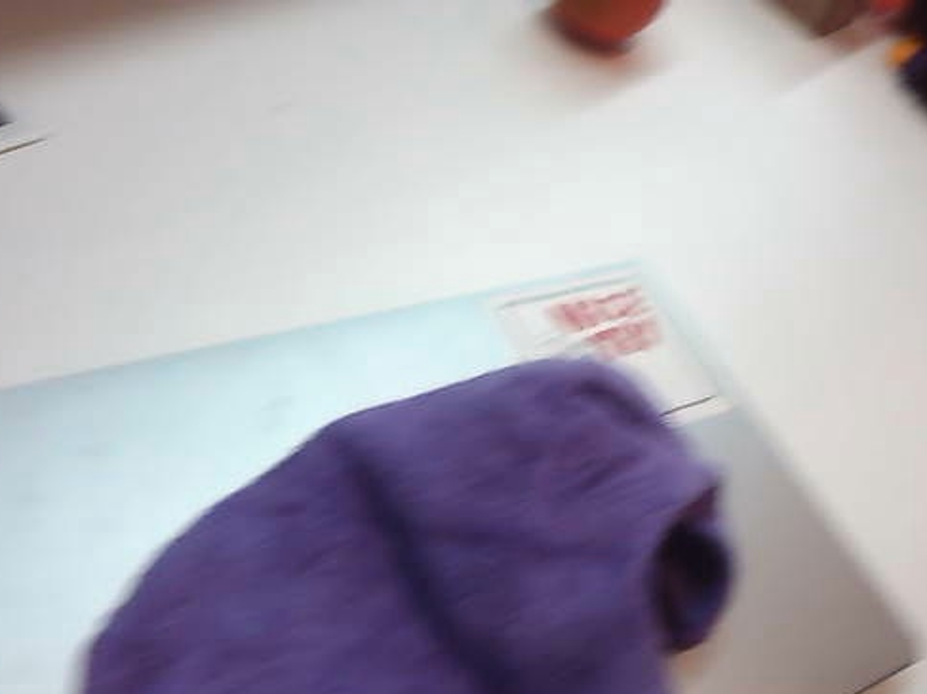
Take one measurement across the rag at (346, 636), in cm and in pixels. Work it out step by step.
Physical size ~ 20.8 cm
Edges: (96, 636), (707, 636)
Size in pixels = 707 - 96 = 611 px
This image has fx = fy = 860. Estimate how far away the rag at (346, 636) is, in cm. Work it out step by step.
Depth = focal length * physical size / size in pixels = 860 * 20.8 / 611 = 29.3 cm
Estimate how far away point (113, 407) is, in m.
0.32
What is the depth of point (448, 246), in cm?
43.7
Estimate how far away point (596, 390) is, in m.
0.30
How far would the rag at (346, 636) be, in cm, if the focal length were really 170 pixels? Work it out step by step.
Depth = focal length * physical size / size in pixels = 170 * 20.8 / 611 = 5.8 cm
